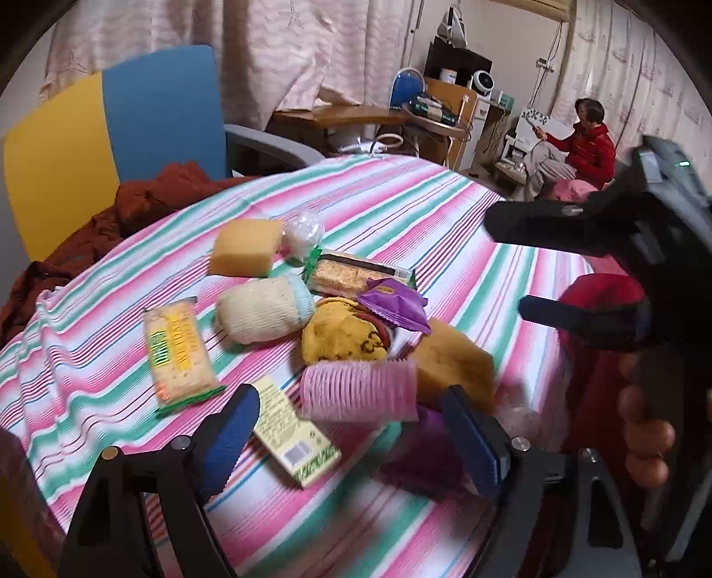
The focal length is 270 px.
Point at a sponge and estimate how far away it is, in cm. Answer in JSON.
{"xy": [245, 245], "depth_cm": 24.9}
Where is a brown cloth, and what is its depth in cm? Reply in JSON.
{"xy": [142, 203], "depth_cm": 32.9}
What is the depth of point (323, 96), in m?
0.87
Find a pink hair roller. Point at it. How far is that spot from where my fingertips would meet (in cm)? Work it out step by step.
Where the fingertips would meet: pixel (349, 382), depth ≈ 13.1 cm
Pink hair roller: pixel (357, 392), depth ≈ 14.2 cm
Forward = object depth - fingertip depth = 14.2 - 13.1 = 1.1 cm
Right of the fingertips ≈ 0.4 cm
Down from the fingertips ≈ 0.9 cm
Straight-line distance = √(forward² + right² + down²) = √(1.1² + 0.4² + 0.9²) = 1.5 cm
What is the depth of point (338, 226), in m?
0.34
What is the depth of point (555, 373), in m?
0.22
